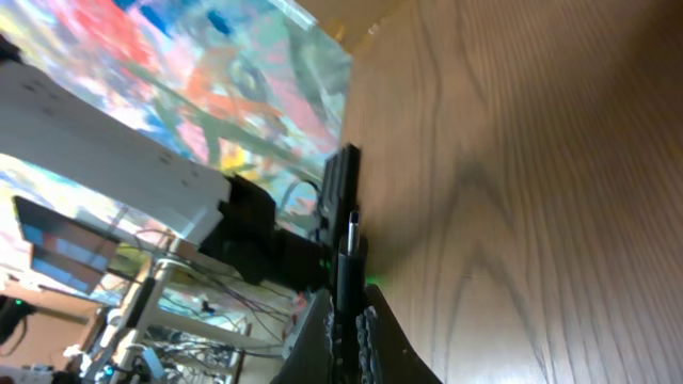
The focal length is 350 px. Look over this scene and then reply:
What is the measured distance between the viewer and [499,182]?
300 mm

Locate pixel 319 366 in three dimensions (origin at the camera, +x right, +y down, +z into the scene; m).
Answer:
(-0.003, 0.031, 0.060)

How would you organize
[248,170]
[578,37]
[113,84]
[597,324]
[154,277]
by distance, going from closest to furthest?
[597,324], [578,37], [113,84], [248,170], [154,277]

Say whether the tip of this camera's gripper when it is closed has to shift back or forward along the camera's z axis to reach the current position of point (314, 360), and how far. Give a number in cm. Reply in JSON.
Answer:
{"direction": "back", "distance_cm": 3.4}

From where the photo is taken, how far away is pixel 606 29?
0.284m

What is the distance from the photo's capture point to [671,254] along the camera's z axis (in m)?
0.186

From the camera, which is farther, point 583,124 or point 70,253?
point 70,253

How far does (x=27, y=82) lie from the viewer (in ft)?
0.848

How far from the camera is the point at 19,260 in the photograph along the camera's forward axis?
8.291 feet

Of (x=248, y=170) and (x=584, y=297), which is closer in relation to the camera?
(x=584, y=297)

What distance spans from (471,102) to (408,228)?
0.155 meters

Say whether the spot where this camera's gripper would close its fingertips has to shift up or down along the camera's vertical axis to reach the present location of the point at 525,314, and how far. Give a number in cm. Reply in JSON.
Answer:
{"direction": "down", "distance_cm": 4.9}

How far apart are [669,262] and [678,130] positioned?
0.085 metres

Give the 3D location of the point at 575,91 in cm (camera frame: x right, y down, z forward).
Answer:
(19.4, -8.1, 28.0)

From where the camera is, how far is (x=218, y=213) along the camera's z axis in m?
0.323

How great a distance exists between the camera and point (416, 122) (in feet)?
1.479

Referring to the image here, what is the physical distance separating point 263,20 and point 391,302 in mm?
736

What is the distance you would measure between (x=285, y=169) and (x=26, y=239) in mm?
1358

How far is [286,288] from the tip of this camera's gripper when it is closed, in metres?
0.306

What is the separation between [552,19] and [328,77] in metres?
0.632

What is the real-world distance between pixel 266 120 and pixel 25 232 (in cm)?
134.7

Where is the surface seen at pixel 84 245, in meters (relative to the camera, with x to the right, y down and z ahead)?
(-1.190, 0.260, 1.610)

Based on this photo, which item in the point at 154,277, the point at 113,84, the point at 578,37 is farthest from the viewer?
the point at 154,277

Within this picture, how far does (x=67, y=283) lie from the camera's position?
2213mm

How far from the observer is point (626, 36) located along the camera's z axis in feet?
0.873

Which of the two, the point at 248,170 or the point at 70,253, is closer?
the point at 248,170

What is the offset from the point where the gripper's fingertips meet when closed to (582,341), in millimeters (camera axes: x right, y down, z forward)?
(142, 53, 105)
